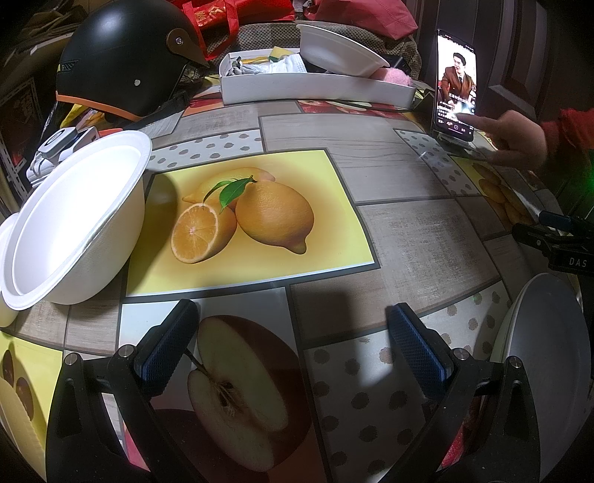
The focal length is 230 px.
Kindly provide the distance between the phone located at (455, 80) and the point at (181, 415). 420 millimetres
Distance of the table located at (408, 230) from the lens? 146 millimetres
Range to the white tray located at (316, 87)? 257 millimetres
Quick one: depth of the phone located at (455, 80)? 188 millimetres
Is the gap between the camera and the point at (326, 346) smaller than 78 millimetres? no
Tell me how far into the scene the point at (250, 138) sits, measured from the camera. 207 millimetres
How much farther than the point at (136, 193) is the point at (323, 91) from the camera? 159 millimetres
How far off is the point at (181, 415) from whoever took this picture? 78 millimetres
